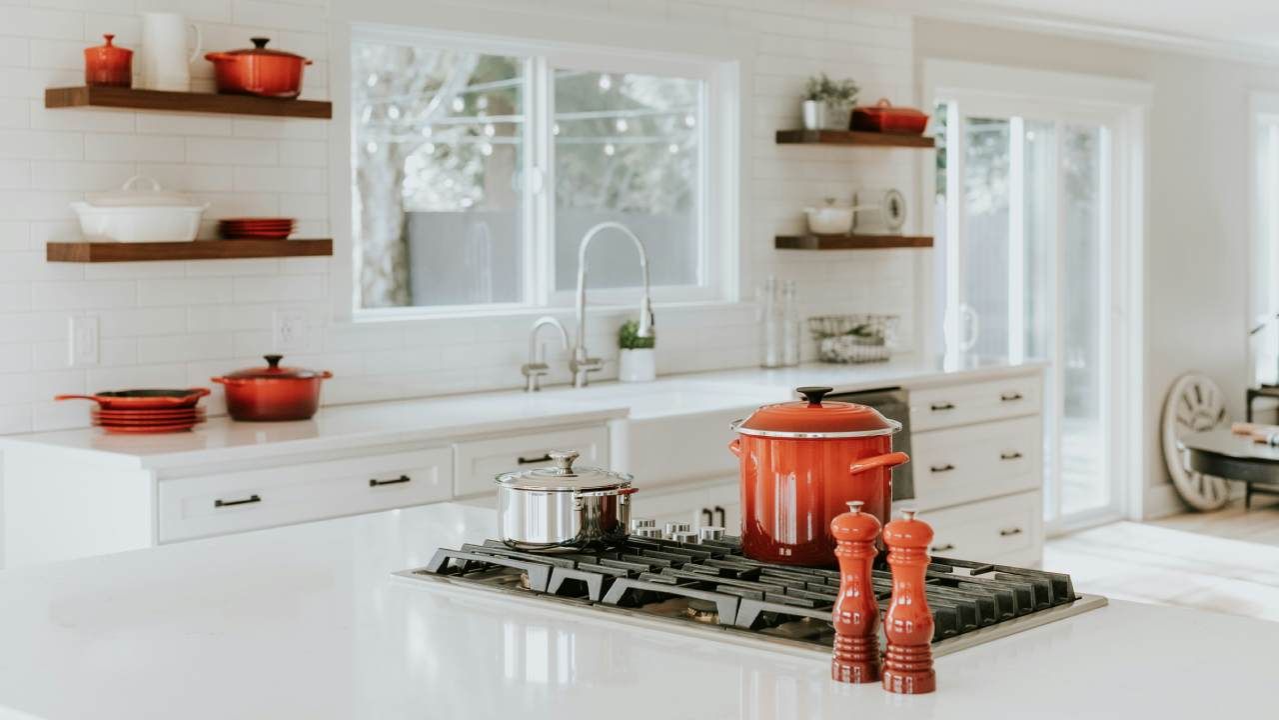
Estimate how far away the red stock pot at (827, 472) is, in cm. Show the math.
Opposite edges: (820, 386), (821, 567)
Physical size ≈ 23.1 cm
Size in the image = √((821 - 820)² + (567 - 386)²) = 181 px
Focal length ≈ 1480 px
Depth = focal length · physical size / size in the image = 1480 · 23.1 / 181 = 188.9 cm
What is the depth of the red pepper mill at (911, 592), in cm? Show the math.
Opposite edges: (908, 512), (908, 694)
Physical size ≈ 18.3 cm
Size in the image = 694 - 512 = 182 px
Depth = focal length · physical size / size in the image = 1480 · 18.3 / 182 = 148.8 cm
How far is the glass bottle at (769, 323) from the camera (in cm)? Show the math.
Opposite edges: (771, 278), (770, 368)
Physical size ≈ 34.9 cm
Size in the image = √((771 - 770)² + (368 - 278)²) = 90 px
Depth = focal length · physical size / size in the image = 1480 · 34.9 / 90 = 573.9 cm
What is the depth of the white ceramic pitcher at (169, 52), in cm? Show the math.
Opposite edges: (169, 12), (169, 91)
Physical size ≈ 20.7 cm
Size in the image = 91 - 12 = 79 px
Depth = focal length · physical size / size in the image = 1480 · 20.7 / 79 = 387.8 cm
